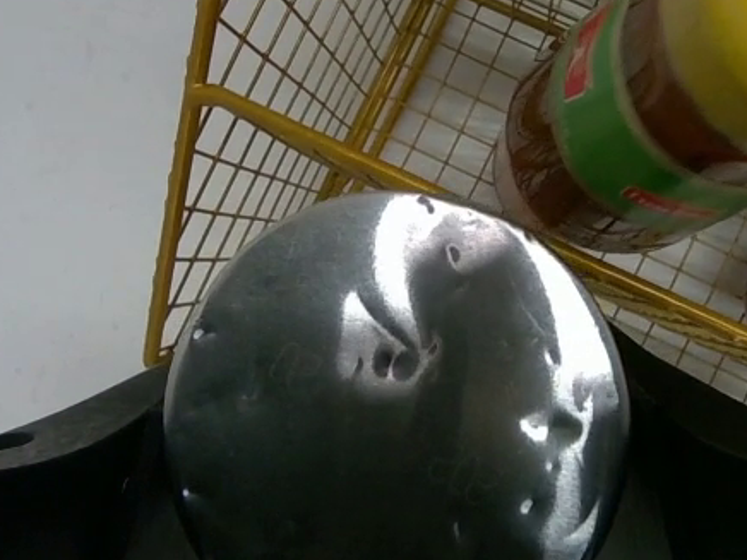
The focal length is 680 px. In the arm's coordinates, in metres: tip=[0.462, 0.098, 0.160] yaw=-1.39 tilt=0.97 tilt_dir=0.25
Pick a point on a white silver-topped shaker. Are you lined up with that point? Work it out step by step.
White silver-topped shaker: at (396, 411)
Where the gripper would land if lowered straight down: (421, 313)
Offset right in the picture ≈ 0.006 m (measured in the arm's xy plane; from this camera angle, the point appears left of the landing spot)
Offset up in the picture ≈ -0.009 m
Picture right, in the arm's axes = (cos(yaw), sin(yaw)) = (cos(-1.39), sin(-1.39)) = (0.180, -0.984)
Picture up, in the arm's axes = (-sin(yaw), cos(yaw)) = (0.984, 0.180)
Move = offset right · picture right + offset up · picture up = 0.006 · (0.180, -0.984) + (-0.009) · (0.984, 0.180) = (-0.008, -0.008) m
Goal = tip + move = (0.462, 0.098) + (-0.008, -0.008) = (0.454, 0.090) m
Length of the move = √((-0.008)² + (-0.008)²) = 0.011 m
Lined up (within 0.02 m)? 0.011 < 0.02, so yes
